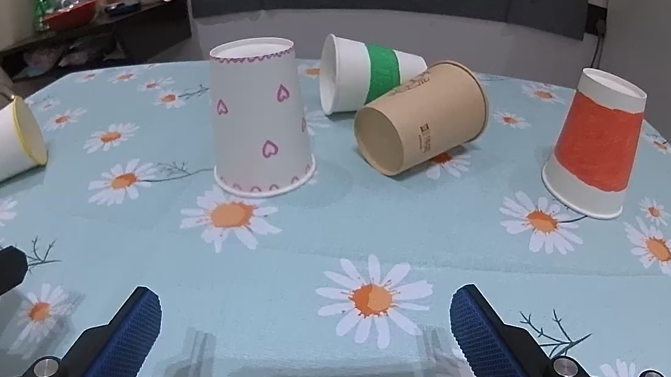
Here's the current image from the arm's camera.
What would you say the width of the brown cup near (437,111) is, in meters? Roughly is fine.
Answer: About 0.05 m across.
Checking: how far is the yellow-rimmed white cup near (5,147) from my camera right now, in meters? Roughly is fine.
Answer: About 0.25 m.
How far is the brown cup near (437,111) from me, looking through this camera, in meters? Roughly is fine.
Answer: 0.23 m from the camera.
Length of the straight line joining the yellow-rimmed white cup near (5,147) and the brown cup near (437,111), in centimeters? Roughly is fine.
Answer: Roughly 36 cm in a straight line.
